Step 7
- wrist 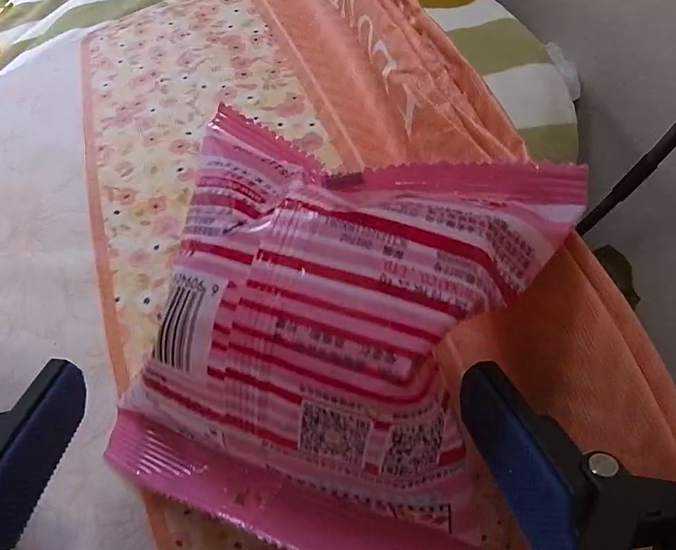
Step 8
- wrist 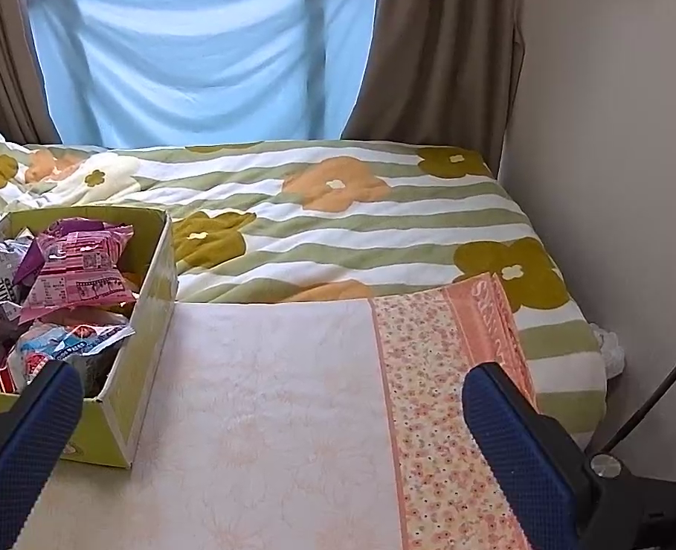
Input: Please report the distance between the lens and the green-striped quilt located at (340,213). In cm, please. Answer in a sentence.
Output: The range from the camera to the green-striped quilt located at (340,213) is 103.5 cm.
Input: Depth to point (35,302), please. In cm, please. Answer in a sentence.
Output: In this image, the depth of point (35,302) is roughly 35.7 cm.
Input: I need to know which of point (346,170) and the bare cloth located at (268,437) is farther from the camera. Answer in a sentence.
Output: Ranking point (346,170) and the bare cloth located at (268,437) by depth, the farther comes out as point (346,170).
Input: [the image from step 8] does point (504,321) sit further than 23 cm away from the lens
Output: yes
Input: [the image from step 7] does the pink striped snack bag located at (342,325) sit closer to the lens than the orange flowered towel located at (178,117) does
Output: yes
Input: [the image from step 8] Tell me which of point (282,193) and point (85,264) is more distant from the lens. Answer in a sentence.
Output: Measured from the camera, the farther of point (282,193) and point (85,264) is point (282,193).
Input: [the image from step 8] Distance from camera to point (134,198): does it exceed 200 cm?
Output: no
